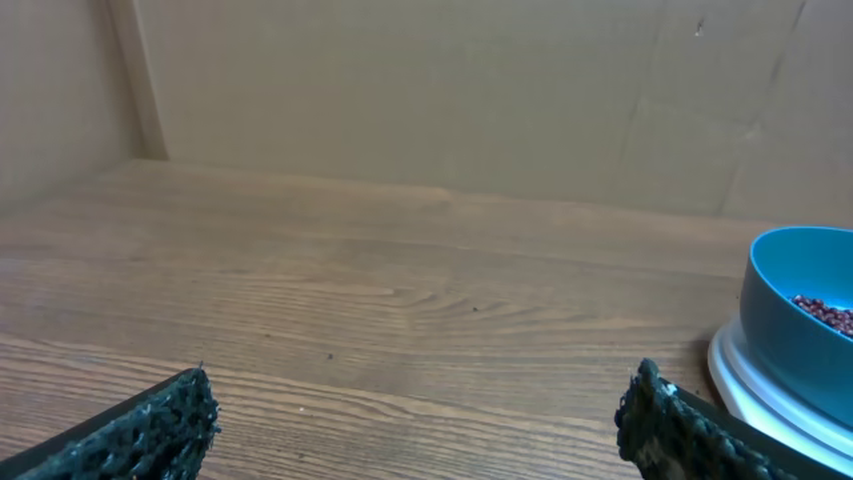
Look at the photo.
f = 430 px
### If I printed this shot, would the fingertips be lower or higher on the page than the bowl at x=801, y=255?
In the shot, the fingertips appear lower than the bowl at x=801, y=255.

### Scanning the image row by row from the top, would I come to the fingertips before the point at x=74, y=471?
Yes.

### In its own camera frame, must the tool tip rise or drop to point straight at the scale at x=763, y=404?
Down in the wrist-cam view.

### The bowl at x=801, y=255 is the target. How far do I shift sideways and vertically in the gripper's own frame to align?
Move the gripper 287 mm to the right and 82 mm down.

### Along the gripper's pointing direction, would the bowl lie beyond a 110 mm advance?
Yes

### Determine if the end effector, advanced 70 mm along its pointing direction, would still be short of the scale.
Yes

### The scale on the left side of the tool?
No

